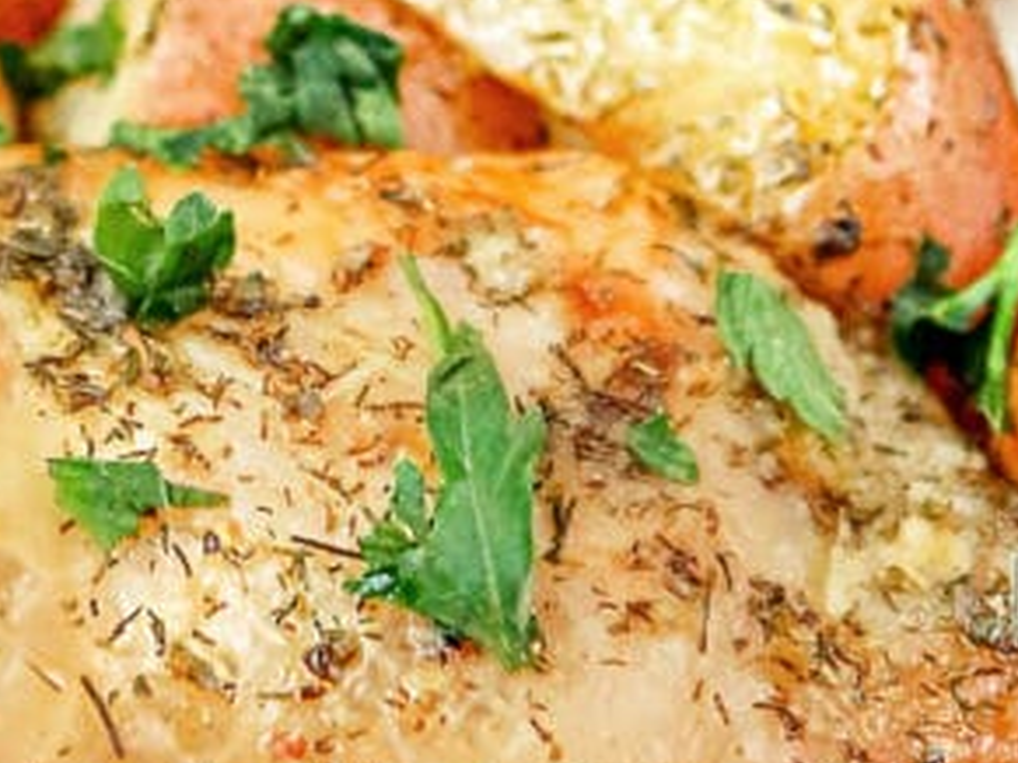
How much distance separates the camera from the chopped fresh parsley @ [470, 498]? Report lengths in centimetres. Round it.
about 38 cm

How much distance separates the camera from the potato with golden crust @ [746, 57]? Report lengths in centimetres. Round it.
about 43 cm

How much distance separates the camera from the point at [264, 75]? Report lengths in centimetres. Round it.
about 43 cm

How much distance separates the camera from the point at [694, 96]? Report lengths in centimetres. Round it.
about 43 cm

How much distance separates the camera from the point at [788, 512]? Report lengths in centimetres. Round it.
about 39 cm

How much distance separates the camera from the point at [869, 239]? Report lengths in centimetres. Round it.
about 42 cm

